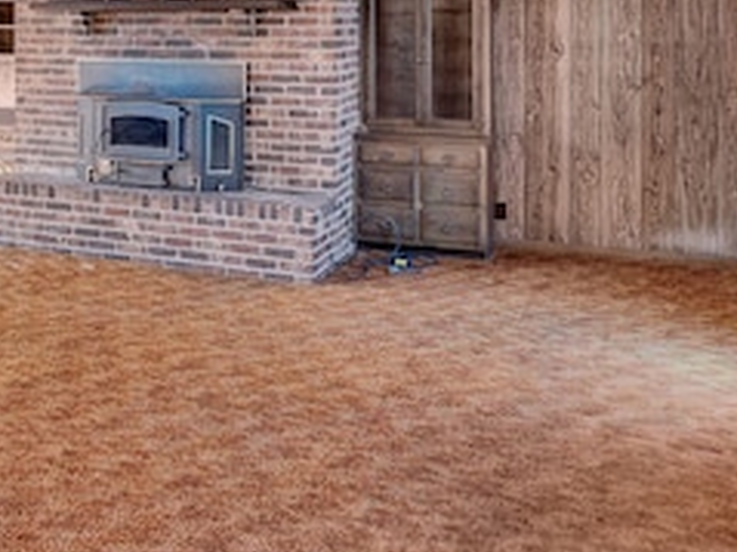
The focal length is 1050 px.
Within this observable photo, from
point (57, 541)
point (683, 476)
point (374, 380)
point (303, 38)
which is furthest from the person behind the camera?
point (303, 38)

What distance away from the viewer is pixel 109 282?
19.4 feet

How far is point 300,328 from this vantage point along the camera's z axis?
5194mm

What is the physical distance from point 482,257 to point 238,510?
12.7ft

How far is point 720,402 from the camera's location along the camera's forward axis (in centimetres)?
447

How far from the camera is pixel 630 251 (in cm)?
701

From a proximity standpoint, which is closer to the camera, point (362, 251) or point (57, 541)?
point (57, 541)

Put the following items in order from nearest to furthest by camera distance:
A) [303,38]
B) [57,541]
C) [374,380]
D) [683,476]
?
[57,541] → [683,476] → [374,380] → [303,38]

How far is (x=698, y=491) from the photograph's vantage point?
3623 millimetres

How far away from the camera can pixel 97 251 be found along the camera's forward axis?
21.4ft

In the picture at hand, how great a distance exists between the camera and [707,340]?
5346mm

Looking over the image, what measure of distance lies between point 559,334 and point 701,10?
2554mm

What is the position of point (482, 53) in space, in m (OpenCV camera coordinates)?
(0.71, -1.42, 6.79)

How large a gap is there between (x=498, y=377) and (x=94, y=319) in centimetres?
195

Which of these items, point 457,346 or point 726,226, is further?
point 726,226

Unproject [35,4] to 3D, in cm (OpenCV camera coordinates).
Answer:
(-229, -186, 683)

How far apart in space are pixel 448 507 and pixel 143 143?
153 inches

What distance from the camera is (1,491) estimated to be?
322 cm

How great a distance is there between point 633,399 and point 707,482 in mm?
773

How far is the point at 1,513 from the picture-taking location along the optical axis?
3082 millimetres

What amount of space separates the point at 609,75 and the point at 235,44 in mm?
2341

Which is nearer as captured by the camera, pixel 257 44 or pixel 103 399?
pixel 103 399

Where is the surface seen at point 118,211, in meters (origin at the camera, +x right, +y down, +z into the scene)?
(-1.56, -0.40, 6.43)
